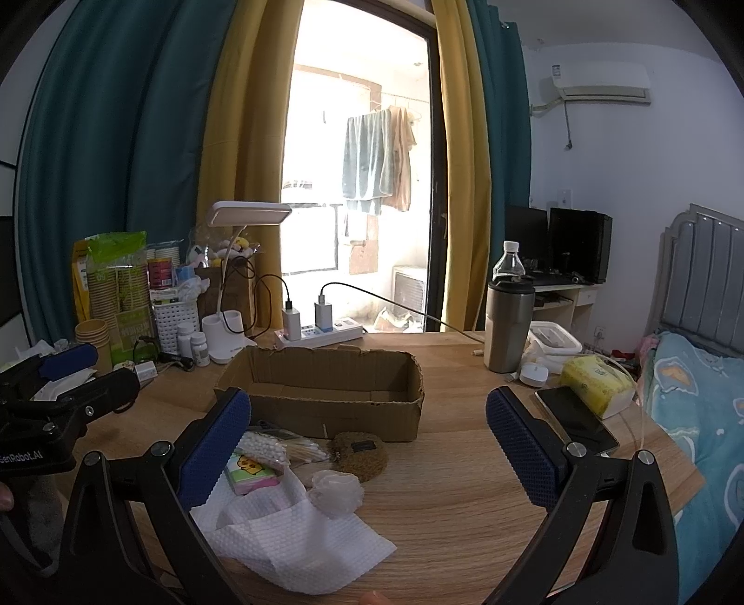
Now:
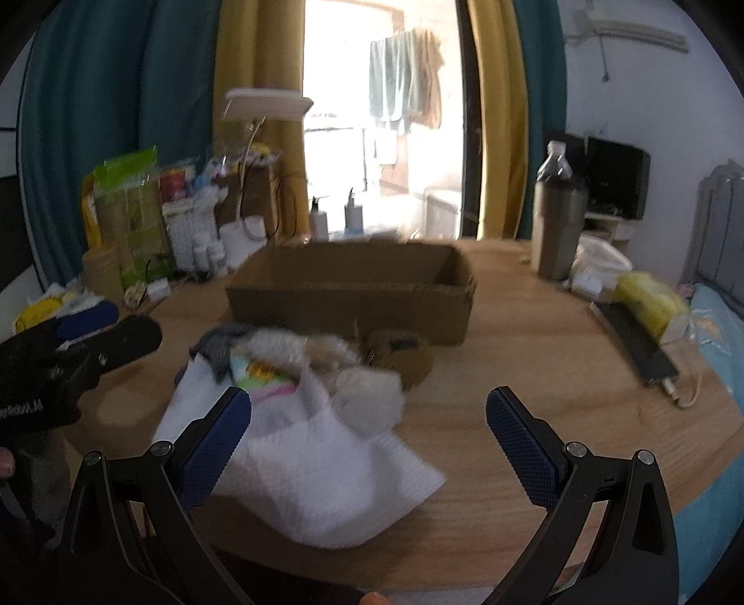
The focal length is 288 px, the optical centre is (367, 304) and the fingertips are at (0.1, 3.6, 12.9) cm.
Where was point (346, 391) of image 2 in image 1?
[319, 487]
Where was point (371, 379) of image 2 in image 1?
[337, 479]
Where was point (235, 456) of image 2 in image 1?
[240, 530]
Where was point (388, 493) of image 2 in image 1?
[352, 557]
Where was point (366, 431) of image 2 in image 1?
[334, 515]
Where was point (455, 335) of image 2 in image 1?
[407, 436]
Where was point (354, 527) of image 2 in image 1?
[328, 580]
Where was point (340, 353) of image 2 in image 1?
[312, 452]
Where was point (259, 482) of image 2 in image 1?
[259, 549]
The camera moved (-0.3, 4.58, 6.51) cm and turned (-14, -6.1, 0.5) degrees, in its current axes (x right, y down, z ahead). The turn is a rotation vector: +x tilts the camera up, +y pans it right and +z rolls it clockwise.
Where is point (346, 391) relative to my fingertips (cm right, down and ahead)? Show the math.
In image 1: (319, 487)
Lens distortion: too large to triangulate
Depth ≈ 16.7 cm
Right of the camera ≈ -1.3 cm
Down from the camera ≈ 5.2 cm
Offset = (right, down, depth) - fingertips = (-1.3, 5.2, 16.7) - (0.1, 3.6, 12.9) = (-1.4, 1.6, 3.8) cm
Would the fingertips close on that exact spot? no
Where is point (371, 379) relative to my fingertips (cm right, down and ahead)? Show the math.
In image 1: (337, 479)
Lens distortion: too large to triangulate
Depth ≈ 16.9 cm
Right of the camera = (x - centre x) × depth / focal length = (371 - 367) × 16.9 / 288 = 0.2 cm
Down from the camera = (y - centre y) × depth / focal length = (379 - 304) × 16.9 / 288 = 4.4 cm
Offset = (right, down, depth) - fingertips = (0.2, 4.4, 16.9) - (0.1, 3.6, 12.9) = (0.1, 0.8, 4.0) cm
Would the fingertips close on that exact spot? no
